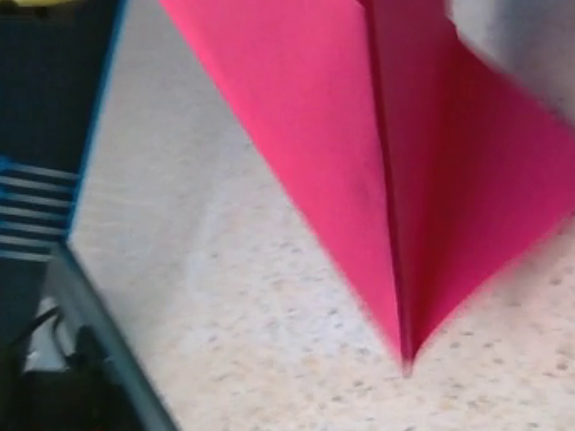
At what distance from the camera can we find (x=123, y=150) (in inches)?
25.69

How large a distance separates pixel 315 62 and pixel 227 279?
272mm

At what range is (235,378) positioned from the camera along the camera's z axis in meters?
0.394

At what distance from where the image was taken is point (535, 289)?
0.227 m

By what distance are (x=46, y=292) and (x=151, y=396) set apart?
0.387 metres

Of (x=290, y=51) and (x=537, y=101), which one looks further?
(x=537, y=101)

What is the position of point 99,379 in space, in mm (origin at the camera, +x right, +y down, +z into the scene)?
(-158, 138, 561)

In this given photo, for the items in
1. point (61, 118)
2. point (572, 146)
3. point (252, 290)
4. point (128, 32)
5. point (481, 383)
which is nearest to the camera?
point (572, 146)

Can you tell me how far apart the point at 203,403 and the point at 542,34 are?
30.1 cm

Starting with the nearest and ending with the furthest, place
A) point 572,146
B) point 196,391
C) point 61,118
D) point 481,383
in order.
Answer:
point 572,146 → point 481,383 → point 196,391 → point 61,118

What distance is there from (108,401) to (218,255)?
193mm

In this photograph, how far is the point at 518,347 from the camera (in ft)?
0.756

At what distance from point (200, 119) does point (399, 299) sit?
338mm

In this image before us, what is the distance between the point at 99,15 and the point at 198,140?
391mm

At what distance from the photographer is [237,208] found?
0.422 m

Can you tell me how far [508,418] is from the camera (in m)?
0.231

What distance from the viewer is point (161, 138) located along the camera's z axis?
0.562 m

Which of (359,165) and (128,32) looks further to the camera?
(128,32)

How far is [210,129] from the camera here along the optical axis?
47.6cm

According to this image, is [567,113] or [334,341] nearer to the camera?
[567,113]

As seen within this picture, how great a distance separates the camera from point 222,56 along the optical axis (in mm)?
171

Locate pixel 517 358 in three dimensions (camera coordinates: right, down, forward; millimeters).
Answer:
(79, 49, 231)

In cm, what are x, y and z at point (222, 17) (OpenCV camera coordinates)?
(-1.7, -5.1, 16.6)
